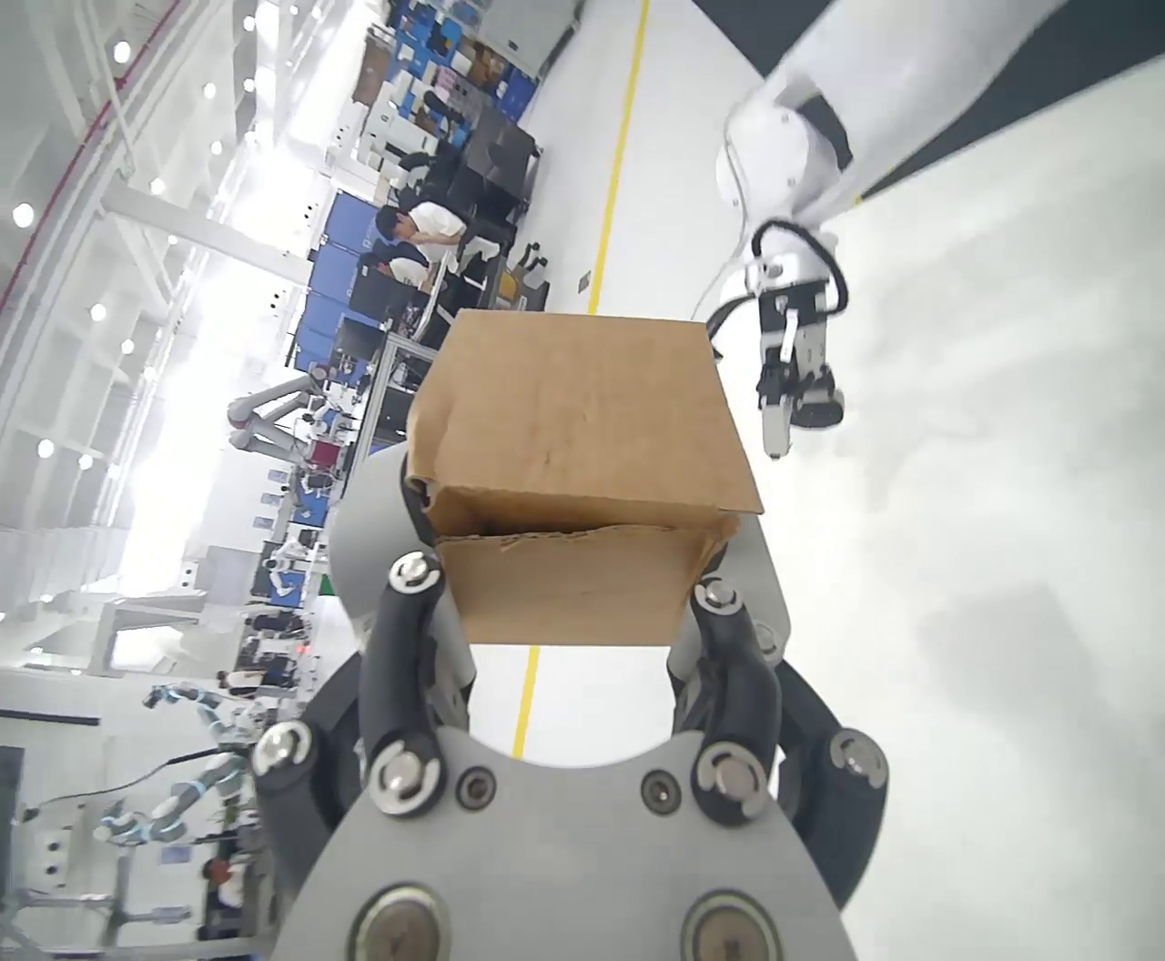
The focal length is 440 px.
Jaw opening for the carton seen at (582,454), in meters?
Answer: 0.080 m
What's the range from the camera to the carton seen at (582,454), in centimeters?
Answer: 10.4 cm
